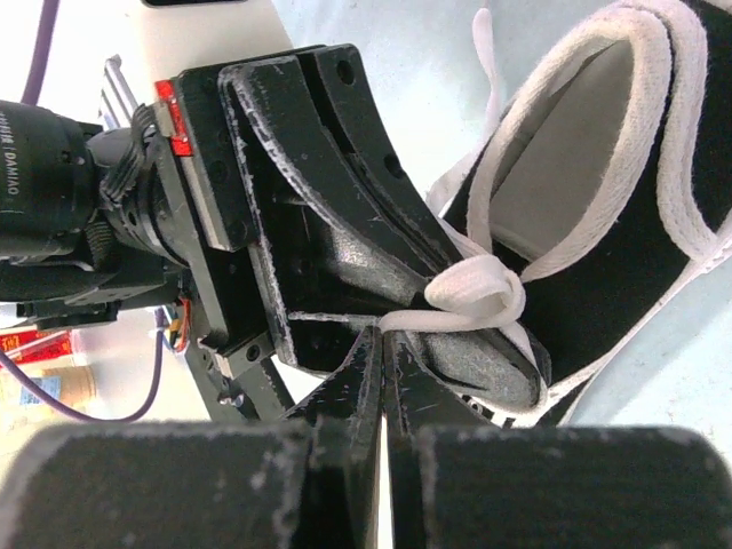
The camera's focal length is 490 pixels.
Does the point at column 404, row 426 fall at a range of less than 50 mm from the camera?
No.

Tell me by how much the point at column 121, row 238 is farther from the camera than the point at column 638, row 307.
Close to 90 mm.

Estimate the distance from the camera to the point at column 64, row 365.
Approximately 856 mm.

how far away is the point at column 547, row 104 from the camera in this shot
It's about 130 mm away.

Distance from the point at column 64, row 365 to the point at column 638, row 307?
The distance is about 944 mm.

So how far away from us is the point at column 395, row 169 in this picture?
It's about 161 mm away.

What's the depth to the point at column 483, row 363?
Somewhere near 142 mm.

